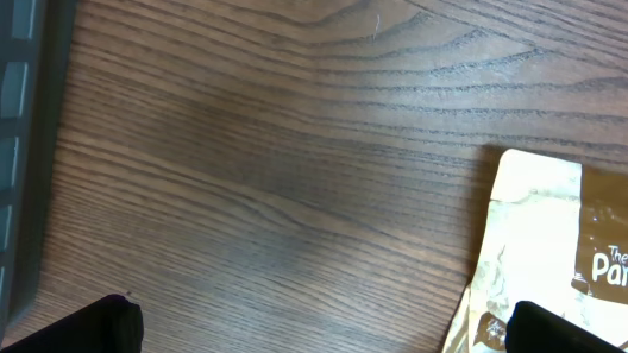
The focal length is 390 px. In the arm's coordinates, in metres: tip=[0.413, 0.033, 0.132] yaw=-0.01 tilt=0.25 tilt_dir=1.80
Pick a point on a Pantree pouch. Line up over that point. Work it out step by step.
Pantree pouch: pixel (586, 252)
Where the gripper would land: (333, 188)
Gap right in the image ≈ 0.128 m
Gap up in the image ≈ -0.021 m
Image right, in the arm's axes = (cos(yaw), sin(yaw)) = (cos(-0.01), sin(-0.01)) = (1.000, -0.010)
Image up, in the arm's axes = (-sin(yaw), cos(yaw)) = (0.010, 1.000)
Move = gap right · image right + gap up · image up = 0.128 · (1.000, -0.010) + (-0.021) · (0.010, 1.000) = (0.128, -0.022) m
New position = tip + move = (0.413, 0.033) + (0.128, -0.022) = (0.541, 0.011) m
Distance to move = √(0.128² + (-0.022)²) = 0.130 m
Lined up already (within 0.02 m)? 0.130 ≥ 0.02, so no
